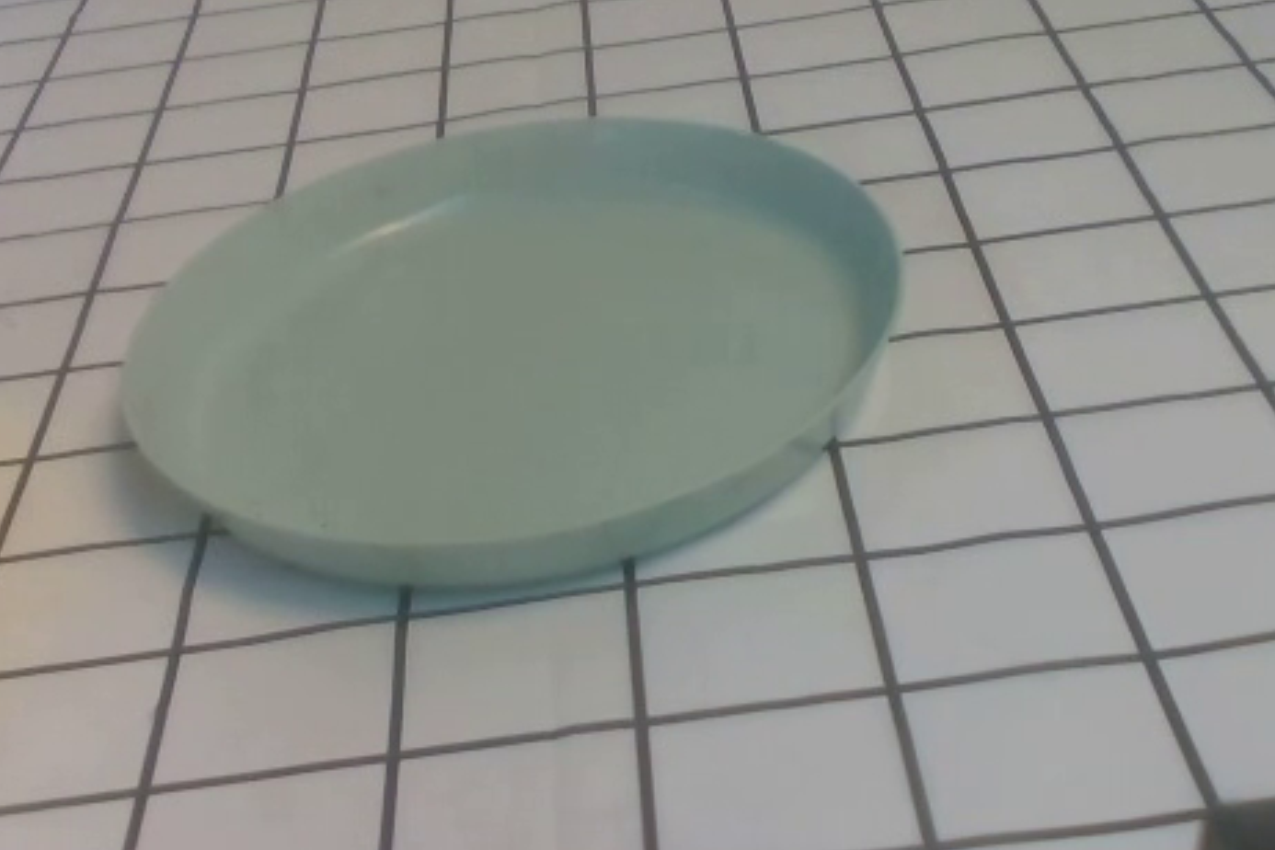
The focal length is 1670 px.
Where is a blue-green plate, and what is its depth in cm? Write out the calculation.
Pixel: (511, 340)
Edges: (139, 450), (899, 260)
Apparent size = sqrt((899 - 139)^2 + (450 - 260)^2) = 783 px
True size ≈ 18.3 cm
Depth = focal length * true size / apparent size = 1670 * 18.3 / 783 = 39.0 cm
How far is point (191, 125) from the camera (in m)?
0.555
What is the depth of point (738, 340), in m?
0.409
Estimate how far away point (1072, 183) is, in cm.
45.9
